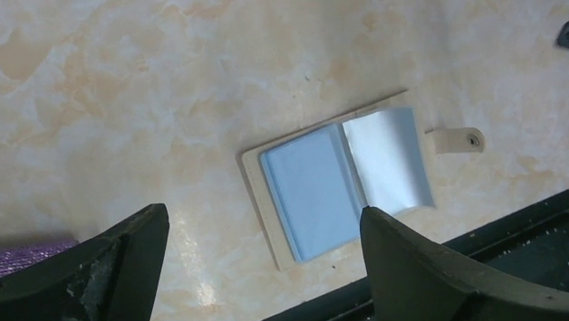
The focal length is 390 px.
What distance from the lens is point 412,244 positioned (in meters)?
0.104

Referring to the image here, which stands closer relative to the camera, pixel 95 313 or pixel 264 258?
pixel 95 313

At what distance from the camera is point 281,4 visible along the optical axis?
300 mm

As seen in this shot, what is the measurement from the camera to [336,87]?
0.321m

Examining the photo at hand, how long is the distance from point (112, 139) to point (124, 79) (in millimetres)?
43

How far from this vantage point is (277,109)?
12.04 inches

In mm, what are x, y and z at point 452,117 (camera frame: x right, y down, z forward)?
(150, -39, 359)

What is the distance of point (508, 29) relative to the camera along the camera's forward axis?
0.371 m

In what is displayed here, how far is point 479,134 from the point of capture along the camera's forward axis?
316 millimetres

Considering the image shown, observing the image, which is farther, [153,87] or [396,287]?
[153,87]

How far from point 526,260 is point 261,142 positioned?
29.9 centimetres

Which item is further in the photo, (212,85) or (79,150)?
(212,85)

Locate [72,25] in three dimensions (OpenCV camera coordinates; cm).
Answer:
(-14.3, -9.1, 25.5)

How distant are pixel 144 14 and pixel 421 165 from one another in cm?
23.8

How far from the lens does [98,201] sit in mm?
268

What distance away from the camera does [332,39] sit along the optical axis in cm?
31.6

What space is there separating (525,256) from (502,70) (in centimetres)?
18.5

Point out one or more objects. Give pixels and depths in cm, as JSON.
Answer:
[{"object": "holder", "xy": [310, 192], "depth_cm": 31.0}]
